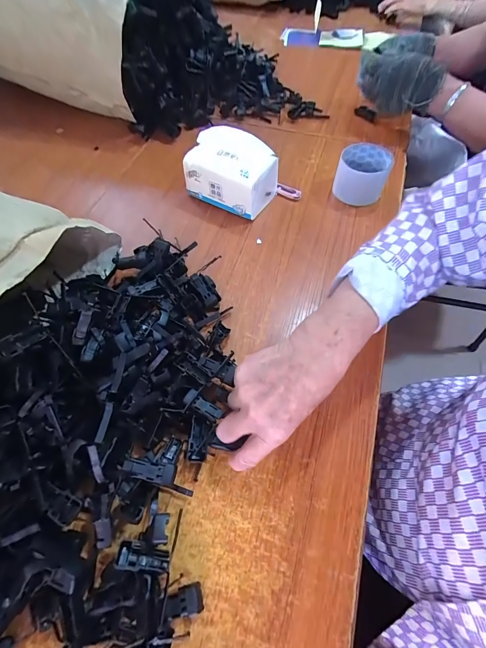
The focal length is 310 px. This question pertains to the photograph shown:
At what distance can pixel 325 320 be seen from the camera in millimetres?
272

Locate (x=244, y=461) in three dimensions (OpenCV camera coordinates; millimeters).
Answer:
(1, 128, 286)

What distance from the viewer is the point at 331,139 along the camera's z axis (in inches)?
24.08

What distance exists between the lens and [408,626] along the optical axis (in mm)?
290

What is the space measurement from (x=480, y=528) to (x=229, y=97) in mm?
836

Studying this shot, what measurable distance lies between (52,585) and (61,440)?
109mm

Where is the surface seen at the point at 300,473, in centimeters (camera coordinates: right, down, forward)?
(6.1, 15.8, 32.4)

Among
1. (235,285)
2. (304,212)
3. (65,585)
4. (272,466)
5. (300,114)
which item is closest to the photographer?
(65,585)

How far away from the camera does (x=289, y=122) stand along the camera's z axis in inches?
25.80

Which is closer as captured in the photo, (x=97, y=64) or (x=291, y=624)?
(x=291, y=624)

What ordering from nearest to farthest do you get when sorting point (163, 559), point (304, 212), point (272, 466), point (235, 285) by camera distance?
point (163, 559) < point (272, 466) < point (235, 285) < point (304, 212)

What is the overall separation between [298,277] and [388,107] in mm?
423

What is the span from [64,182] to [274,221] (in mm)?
440

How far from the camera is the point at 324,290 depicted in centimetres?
44.5

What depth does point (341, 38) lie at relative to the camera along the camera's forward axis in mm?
871

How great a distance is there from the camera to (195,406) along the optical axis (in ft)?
1.071

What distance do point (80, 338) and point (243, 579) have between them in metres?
0.284

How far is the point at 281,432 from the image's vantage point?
269mm

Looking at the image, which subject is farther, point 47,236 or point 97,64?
point 97,64

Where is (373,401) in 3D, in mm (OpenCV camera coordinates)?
(153, 91, 359)

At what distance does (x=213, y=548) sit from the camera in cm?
29.2

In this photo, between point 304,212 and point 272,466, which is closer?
point 272,466

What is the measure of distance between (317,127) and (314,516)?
720 mm
